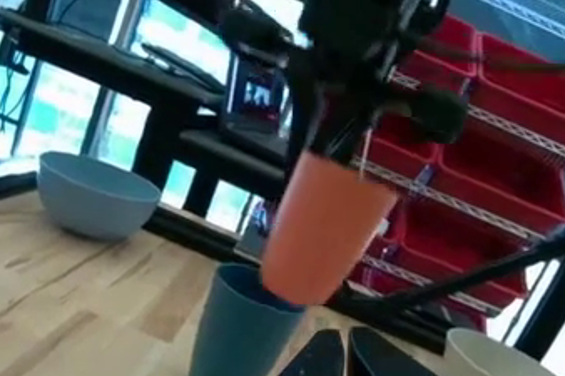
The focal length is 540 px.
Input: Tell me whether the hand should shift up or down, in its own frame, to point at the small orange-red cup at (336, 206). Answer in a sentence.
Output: In the gripper's frame, the vertical direction toward the small orange-red cup at (336, 206) is down.
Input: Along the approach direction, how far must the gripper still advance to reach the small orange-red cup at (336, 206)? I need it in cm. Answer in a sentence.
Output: The small orange-red cup at (336, 206) lies ahead of the gripper tips, along the gripper axis, by 27.9 centimetres.
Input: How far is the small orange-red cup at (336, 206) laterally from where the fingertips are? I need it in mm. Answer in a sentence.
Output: Compared with the fingertips, the small orange-red cup at (336, 206) sits off to the side by 28 millimetres to the right.
